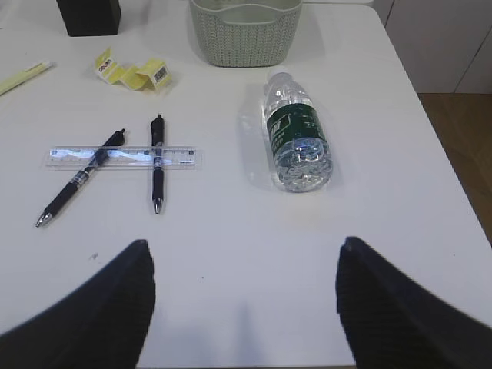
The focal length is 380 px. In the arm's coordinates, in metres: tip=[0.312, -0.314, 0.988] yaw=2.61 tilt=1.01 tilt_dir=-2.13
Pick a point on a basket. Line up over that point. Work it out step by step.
Basket: pixel (241, 34)
Spot straight below the gripper: (228, 353)
Offset right in the image ≈ 0.014 m
Offset up in the image ≈ 0.381 m
Image right, in the arm's axes = (cos(yaw), sin(yaw)) = (cos(2.61), sin(2.61)) = (-0.862, 0.507)
Image up, in the arm's axes = (-sin(yaw), cos(yaw)) = (-0.507, -0.862)
Move = offset right × image right + offset up × image up = 0.014 × (-0.862, 0.507) + 0.381 × (-0.507, -0.862) = (-0.205, -0.321) m
Goal = tip + move = (0.312, -0.314) + (-0.205, -0.321) = (0.107, -0.635) m
Length of the move = √((-0.205)² + (-0.321)²) = 0.381 m
Already lined up (within 0.02 m)? 0.381 ≥ 0.02, so no
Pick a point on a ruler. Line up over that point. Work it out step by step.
Ruler: pixel (62, 157)
Spot straight below the gripper: (228, 353)
Offset right in the image ≈ -0.191 m
Offset up in the image ≈ 0.210 m
Image right, in the arm's axes = (cos(yaw), sin(yaw)) = (cos(2.61), sin(2.61)) = (-0.862, 0.507)
Image up, in the arm's axes = (-sin(yaw), cos(yaw)) = (-0.507, -0.862)
Move = offset right × image right + offset up × image up = -0.191 × (-0.862, 0.507) + 0.210 × (-0.507, -0.862) = (0.058, -0.278) m
Goal = tip + move = (0.312, -0.314) + (0.058, -0.278) = (0.370, -0.592) m
Length of the move = √(0.058² + (-0.278)²) = 0.284 m
Already lined up (within 0.02 m)? 0.284 ≥ 0.02, so no
